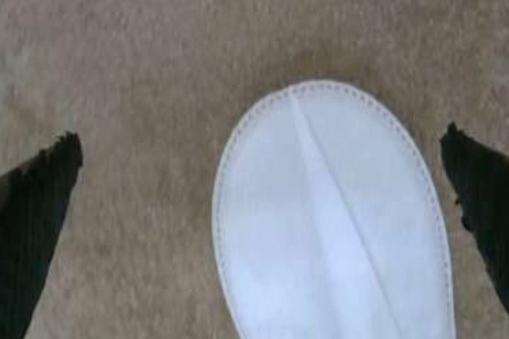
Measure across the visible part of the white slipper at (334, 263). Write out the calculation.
Real size: about 11.5 cm
Opposite edges: (220, 273), (448, 254)
Size in pixels = sqrt((448 - 220)^2 + (273 - 254)^2) = 229 px
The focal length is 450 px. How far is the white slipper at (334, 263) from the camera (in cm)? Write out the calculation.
Depth = focal length * real size / size in pixels = 450 * 11.5 / 229 = 22.6 cm
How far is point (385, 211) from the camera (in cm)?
21.6
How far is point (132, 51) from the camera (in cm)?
23.7
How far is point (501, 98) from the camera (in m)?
0.204
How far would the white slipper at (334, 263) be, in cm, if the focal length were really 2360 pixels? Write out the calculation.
Depth = focal length * real size / size in pixels = 2360 * 11.5 / 229 = 118.5 cm
